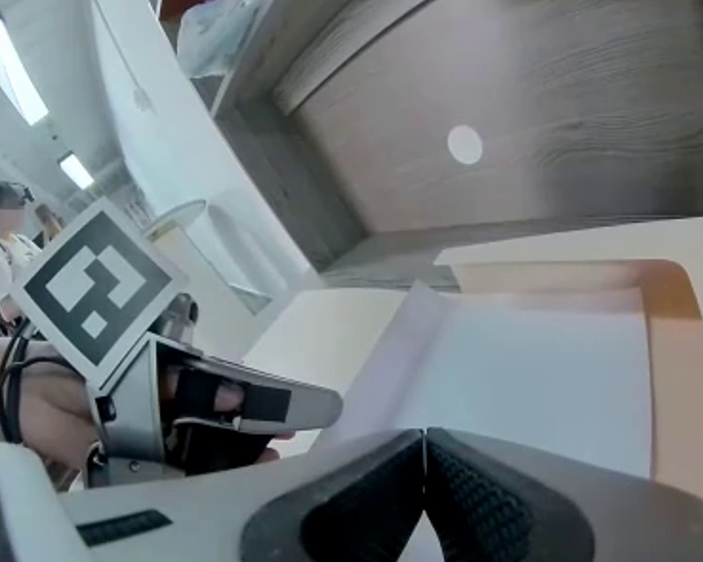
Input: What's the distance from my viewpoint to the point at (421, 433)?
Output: 9.6 centimeters.
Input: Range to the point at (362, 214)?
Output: 56.2 centimeters.
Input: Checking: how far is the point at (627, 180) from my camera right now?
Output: 19.0 centimeters.
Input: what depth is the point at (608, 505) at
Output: 3.7 centimeters.
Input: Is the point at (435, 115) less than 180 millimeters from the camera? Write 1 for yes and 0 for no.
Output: 0
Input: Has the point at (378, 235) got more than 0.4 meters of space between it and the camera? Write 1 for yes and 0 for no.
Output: 1
